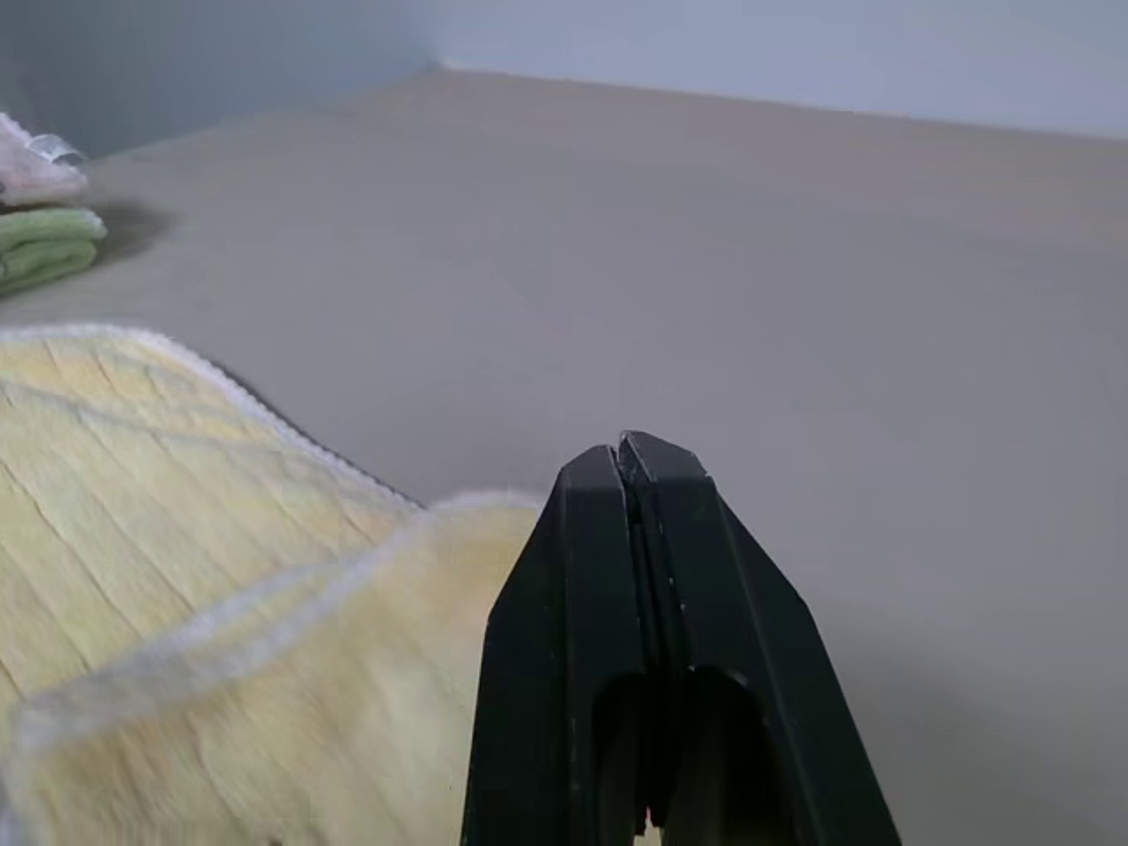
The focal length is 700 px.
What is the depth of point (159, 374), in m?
0.312
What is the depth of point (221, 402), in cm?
29.2
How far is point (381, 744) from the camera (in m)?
0.158
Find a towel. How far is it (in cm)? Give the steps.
Position in the image: (44, 242)
Edges: (52, 208), (52, 279)
Size in pixels = 279 - 208 = 71 px
Physical size ≈ 4.1 cm
Distance from the camera = focal length * physical size / size in pixels = 700 * 4.1 / 71 = 40.4 cm
